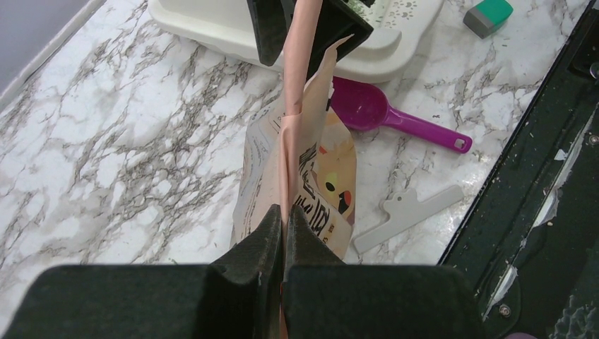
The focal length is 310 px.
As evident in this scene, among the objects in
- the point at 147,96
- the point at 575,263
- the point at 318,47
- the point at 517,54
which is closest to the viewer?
the point at 318,47

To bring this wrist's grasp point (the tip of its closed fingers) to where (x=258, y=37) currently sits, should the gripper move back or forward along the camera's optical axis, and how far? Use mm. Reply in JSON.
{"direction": "forward", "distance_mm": 100}

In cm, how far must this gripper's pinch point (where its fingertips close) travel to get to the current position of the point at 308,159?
3.7

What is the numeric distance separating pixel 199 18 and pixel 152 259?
330mm

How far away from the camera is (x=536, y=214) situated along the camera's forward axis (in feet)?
1.195

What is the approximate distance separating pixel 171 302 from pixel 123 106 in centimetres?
54.7

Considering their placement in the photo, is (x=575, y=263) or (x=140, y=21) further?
(x=140, y=21)

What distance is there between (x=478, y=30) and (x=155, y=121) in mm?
500

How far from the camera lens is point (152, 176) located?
447mm

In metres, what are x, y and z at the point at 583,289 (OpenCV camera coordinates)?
(0.311, 0.128, 0.335)

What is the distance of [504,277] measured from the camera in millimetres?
348

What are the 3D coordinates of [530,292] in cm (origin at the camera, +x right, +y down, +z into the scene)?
(25.6, 13.5, 34.0)

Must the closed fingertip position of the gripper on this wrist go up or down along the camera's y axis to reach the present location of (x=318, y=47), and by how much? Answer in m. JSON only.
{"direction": "up", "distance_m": 0.106}

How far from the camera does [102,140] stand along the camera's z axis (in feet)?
1.562

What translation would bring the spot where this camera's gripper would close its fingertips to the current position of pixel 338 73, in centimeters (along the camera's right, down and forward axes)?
(5.1, -13.8, 21.6)

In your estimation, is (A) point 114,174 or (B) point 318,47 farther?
(A) point 114,174

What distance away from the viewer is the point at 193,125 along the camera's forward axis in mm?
461

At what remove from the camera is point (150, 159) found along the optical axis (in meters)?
0.455

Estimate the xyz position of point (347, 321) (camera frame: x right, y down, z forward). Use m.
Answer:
(0.005, 0.015, 0.031)

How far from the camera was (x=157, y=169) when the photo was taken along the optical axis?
44.8 cm

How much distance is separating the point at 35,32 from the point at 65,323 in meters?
0.725

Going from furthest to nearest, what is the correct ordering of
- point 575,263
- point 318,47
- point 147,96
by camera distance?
point 147,96 > point 575,263 > point 318,47

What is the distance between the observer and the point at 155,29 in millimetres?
527

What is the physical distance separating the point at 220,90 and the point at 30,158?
1.070 ft

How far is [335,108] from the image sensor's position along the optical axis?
42.3 centimetres

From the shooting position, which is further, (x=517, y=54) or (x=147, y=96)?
(x=147, y=96)

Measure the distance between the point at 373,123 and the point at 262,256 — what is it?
1.115 ft
